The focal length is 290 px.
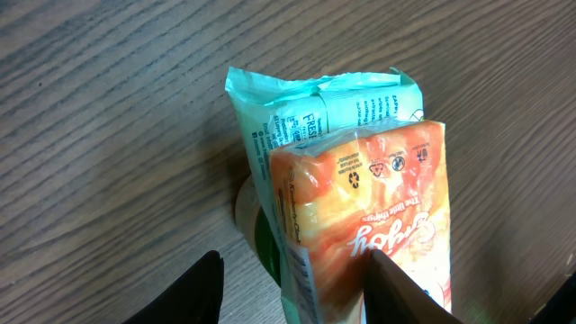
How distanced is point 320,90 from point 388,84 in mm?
28

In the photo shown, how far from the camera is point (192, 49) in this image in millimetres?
187

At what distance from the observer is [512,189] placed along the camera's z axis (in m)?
0.307

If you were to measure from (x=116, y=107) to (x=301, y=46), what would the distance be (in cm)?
13.0

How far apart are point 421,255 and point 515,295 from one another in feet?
1.089

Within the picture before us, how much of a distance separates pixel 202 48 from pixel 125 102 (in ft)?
0.193

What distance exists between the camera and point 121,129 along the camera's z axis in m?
0.177

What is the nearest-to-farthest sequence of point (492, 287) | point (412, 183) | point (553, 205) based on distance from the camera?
1. point (412, 183)
2. point (492, 287)
3. point (553, 205)

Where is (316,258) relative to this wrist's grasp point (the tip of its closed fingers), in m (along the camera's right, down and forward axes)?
(0.009, -0.007, -0.015)

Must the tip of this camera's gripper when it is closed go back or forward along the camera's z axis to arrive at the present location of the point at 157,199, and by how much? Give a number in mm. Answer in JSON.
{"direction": "forward", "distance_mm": 92}

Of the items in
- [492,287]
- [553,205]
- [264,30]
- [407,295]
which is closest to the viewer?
[407,295]

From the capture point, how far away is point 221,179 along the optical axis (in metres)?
0.201

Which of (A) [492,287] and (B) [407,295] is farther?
(A) [492,287]

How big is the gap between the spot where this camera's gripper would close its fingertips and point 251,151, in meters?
0.040

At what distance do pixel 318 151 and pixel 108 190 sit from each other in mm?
153

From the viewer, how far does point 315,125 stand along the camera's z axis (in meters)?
0.101

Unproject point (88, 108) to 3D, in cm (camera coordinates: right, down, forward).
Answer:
(-11.7, -3.2, 17.0)

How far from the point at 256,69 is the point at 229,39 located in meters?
0.026

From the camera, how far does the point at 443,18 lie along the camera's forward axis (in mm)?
256

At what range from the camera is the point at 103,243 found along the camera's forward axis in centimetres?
17.9

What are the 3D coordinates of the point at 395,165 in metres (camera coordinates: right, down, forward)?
(0.032, 0.001, 0.087)

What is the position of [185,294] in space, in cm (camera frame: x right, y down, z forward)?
(-2.4, 3.1, 6.7)

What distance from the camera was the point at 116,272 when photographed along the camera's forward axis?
0.183 m

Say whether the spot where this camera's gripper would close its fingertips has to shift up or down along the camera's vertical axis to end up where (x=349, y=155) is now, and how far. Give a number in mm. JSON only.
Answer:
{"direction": "up", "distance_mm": 36}

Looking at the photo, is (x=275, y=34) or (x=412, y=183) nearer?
(x=412, y=183)

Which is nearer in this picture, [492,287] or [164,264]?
[164,264]

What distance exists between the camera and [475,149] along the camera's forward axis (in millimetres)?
284
